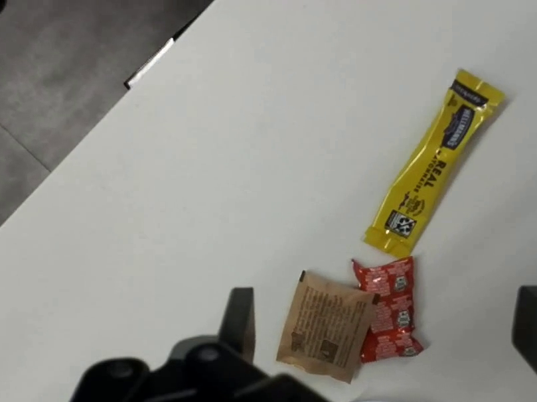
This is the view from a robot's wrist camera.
Q1. Which thirds line would the yellow packet located at x=474, y=98 have to cross the centre of the frame to reach: right or left?
A: left
B: right
A1. A: left

Q2. If this photo were flipped top-to-bottom, which side of the tan packet located at x=332, y=307 would the yellow packet located at x=474, y=98 be on: left or right?
A: right
B: left
A2. A: right

Q3. Which way should the camera turn, right or left, for the red sachet located at x=385, y=279 to still be visible after whatever is at the centre of the current view has left the frame?
A: left
B: right
A3. B: right

